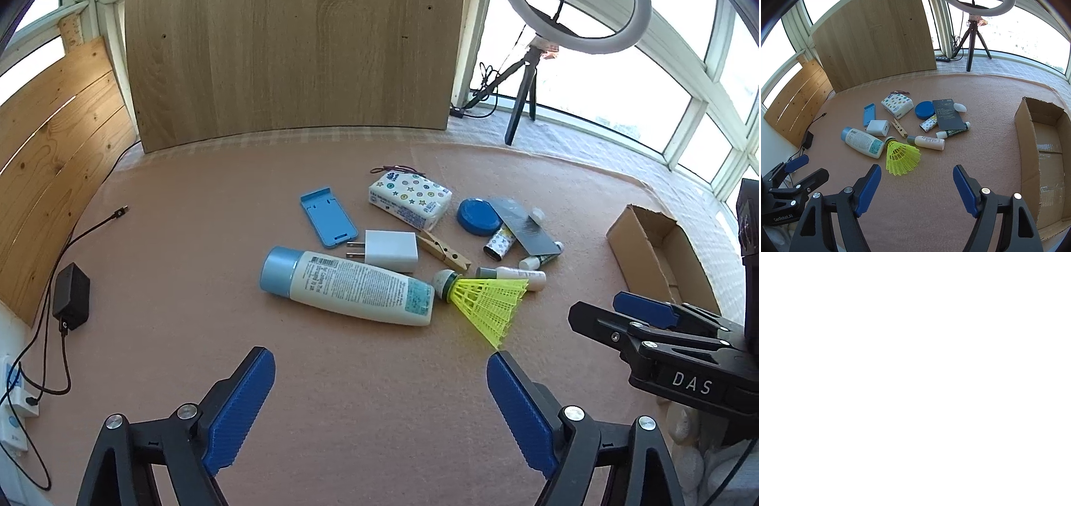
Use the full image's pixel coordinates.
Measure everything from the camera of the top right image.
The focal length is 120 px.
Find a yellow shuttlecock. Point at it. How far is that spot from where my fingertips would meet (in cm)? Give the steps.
Where the fingertips would meet: pixel (917, 167), depth ≈ 12.9 cm
Yellow shuttlecock: pixel (901, 157), depth ≈ 21.0 cm
Forward = object depth − fingertip depth = 21.0 − 12.9 = 8.1 cm
Right of the fingertips ≈ -2.7 cm
Down from the fingertips ≈ 0.4 cm
Distance = √(forward² + right² + down²) = √(8.1² + (-2.7)² + 0.4²) = 8.5 cm
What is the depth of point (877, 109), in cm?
33.1
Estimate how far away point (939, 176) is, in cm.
19.3
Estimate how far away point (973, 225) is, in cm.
13.2
